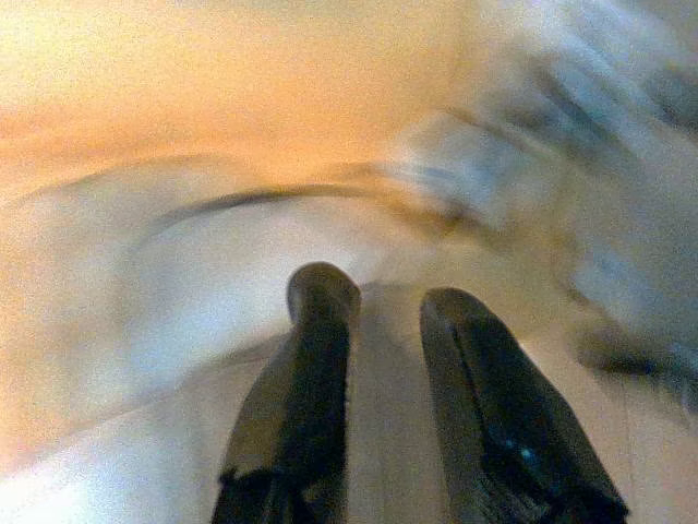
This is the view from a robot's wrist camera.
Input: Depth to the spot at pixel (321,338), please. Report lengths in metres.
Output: 0.073 metres, roughly.
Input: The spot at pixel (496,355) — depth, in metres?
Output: Somewhere near 0.070 metres.
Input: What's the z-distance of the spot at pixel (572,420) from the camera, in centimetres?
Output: Looks like 6.2 centimetres.
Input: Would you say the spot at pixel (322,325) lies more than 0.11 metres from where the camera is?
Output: Nope
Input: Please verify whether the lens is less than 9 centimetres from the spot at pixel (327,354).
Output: Yep
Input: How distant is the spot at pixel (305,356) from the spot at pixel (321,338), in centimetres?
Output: I get 0.5 centimetres.
